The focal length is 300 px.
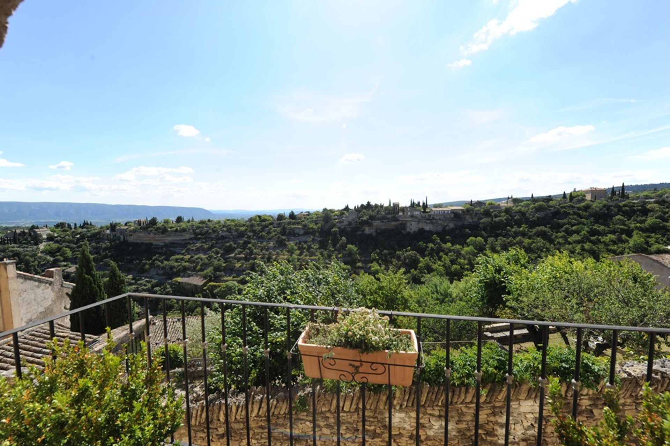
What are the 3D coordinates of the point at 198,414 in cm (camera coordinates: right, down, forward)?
(-143, 201, 313)

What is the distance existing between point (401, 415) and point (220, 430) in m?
1.87

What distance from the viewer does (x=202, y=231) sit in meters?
42.2

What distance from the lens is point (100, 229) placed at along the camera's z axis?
143ft

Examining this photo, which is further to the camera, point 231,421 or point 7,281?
point 7,281

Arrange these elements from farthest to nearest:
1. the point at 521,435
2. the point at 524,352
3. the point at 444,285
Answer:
1. the point at 444,285
2. the point at 524,352
3. the point at 521,435

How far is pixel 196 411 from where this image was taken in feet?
10.4

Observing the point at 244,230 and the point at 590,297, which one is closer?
the point at 590,297

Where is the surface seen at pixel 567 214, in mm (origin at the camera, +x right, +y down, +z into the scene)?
(21423, -773, 27469)

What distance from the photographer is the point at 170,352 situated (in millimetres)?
12680

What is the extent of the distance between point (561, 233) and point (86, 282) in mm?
31220

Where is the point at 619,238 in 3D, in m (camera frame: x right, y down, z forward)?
(20.92, 1.10, 21.92)

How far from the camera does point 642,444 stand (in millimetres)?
1020

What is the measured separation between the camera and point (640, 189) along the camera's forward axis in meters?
55.4

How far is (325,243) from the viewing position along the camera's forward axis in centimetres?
3491

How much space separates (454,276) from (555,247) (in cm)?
760

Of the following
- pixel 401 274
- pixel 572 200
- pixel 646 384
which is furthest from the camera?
pixel 572 200

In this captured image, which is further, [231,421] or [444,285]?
[444,285]

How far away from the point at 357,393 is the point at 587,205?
1358 inches

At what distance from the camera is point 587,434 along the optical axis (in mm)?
1127

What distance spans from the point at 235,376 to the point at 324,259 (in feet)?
75.9

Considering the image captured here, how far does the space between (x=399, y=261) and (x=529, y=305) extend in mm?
19319

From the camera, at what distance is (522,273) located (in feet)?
35.0
